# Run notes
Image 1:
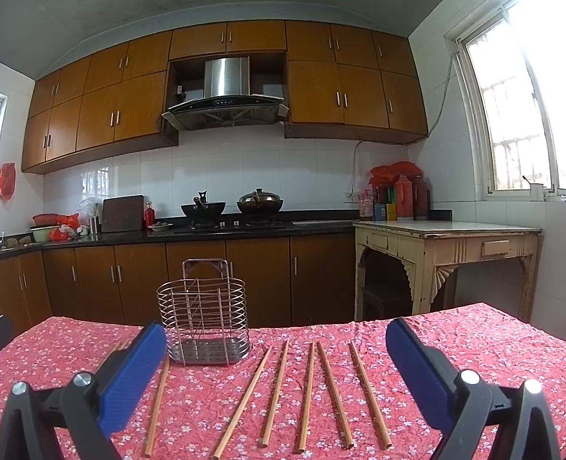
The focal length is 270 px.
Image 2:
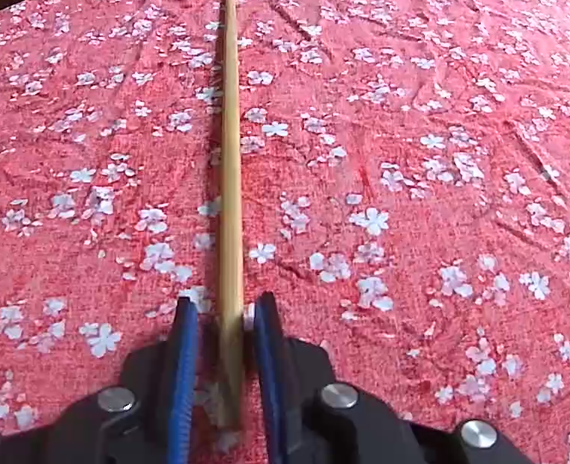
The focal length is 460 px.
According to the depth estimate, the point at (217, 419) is 0.11 meters from the camera.
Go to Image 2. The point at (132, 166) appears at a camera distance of 0.16 meters.
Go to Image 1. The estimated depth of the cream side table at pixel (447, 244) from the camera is 0.78 meters.
